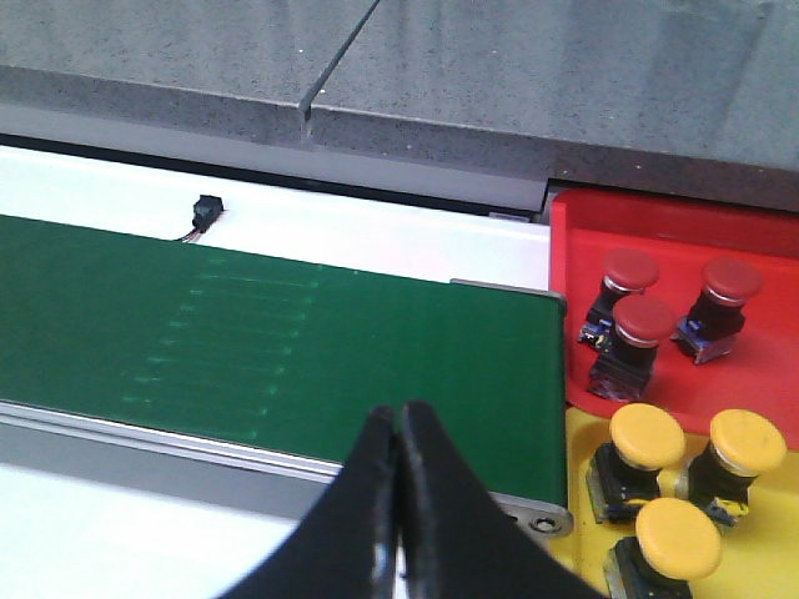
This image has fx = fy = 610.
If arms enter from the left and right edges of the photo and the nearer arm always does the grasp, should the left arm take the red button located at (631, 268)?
no
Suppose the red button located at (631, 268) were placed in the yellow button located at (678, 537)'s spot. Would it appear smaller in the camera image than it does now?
no
